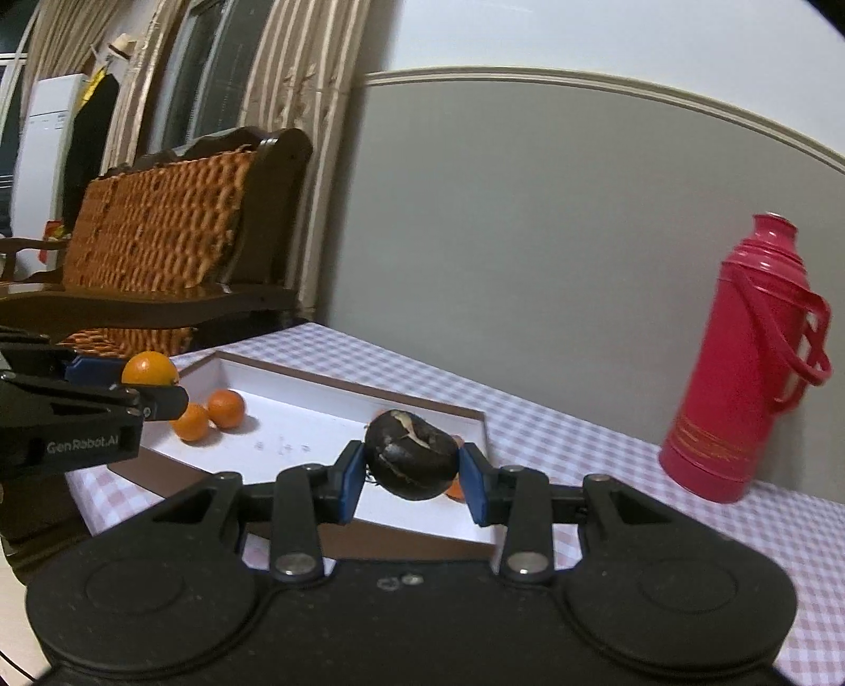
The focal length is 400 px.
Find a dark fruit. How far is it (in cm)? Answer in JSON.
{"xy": [412, 458], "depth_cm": 13.4}
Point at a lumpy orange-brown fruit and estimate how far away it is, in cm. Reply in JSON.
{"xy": [151, 368], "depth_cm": 18.3}
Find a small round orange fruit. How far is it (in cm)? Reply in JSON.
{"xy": [227, 408], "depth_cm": 36.0}
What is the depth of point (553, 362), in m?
0.62
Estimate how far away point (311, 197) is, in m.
0.75
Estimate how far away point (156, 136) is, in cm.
143.9
